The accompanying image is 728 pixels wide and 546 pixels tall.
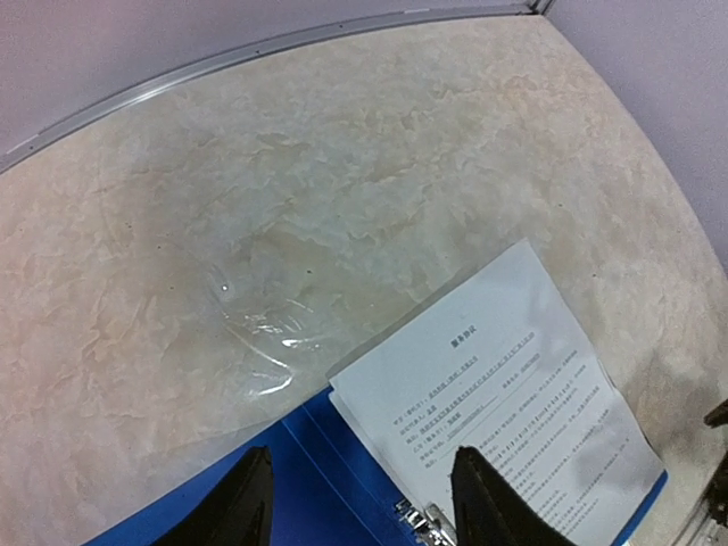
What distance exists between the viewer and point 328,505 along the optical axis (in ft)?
0.793

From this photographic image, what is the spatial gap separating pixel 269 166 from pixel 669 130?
0.575 metres

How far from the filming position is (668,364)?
336mm

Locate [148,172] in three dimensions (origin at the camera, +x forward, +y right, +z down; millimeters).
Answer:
(299, -187, -84)

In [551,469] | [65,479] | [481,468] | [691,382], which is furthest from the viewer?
[691,382]

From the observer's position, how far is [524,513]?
2.37 inches

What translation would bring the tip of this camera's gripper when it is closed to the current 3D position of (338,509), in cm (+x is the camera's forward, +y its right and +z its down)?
(15.0, -1.7, 12.1)

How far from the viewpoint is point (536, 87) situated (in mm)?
429

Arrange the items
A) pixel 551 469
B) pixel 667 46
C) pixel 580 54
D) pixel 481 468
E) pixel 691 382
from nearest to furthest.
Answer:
pixel 481 468 → pixel 551 469 → pixel 691 382 → pixel 667 46 → pixel 580 54

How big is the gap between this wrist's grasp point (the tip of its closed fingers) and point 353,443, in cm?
18.4

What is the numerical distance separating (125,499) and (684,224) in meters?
0.702

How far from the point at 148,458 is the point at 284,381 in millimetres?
121

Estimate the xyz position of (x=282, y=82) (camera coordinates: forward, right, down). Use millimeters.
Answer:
(355, -79, -186)

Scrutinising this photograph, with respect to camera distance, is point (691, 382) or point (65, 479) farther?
point (691, 382)

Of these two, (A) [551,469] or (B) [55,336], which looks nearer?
(B) [55,336]

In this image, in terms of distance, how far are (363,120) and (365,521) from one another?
0.347 meters

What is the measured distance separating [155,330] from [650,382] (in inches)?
18.71

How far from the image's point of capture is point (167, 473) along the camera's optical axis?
0.229 metres

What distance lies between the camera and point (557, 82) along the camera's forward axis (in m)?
0.445

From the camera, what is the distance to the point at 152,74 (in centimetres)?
33.8

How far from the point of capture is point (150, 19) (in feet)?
0.917

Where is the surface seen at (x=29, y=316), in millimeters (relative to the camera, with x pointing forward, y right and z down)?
(239, -277, 41)

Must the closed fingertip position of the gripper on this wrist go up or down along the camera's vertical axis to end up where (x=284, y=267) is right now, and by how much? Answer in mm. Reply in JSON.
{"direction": "up", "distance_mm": 52}

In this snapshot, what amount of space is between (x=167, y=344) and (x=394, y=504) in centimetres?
20.6

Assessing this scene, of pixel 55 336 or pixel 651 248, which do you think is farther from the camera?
pixel 651 248

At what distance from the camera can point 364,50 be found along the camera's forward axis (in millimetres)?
390

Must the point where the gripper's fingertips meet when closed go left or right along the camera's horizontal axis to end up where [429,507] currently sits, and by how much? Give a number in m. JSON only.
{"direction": "right", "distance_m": 0.051}
